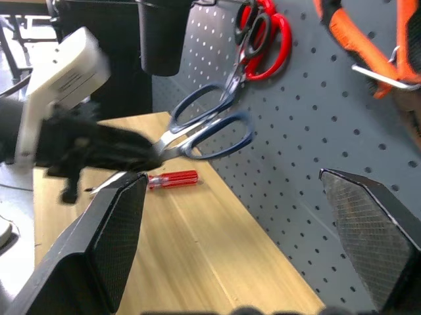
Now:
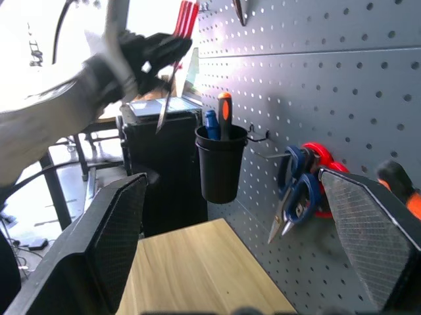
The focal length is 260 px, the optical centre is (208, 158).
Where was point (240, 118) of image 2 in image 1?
out of view
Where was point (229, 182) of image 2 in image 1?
[172, 52]
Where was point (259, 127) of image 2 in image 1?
out of view
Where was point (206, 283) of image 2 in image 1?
hidden
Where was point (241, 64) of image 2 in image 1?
out of view
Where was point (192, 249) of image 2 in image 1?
hidden
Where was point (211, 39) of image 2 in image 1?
out of view
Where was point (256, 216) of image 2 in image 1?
[199, 101]
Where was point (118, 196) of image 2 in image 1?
on the gripper
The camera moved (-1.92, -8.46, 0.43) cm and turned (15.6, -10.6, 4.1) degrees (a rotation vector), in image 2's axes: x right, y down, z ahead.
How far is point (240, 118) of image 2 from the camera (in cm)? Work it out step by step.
Same point in image 1: out of view, so can't triangulate
Depth ≈ 46.9 cm
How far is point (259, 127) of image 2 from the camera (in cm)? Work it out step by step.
Same point in image 1: out of view, so can't triangulate
Depth ≈ 41.1 cm
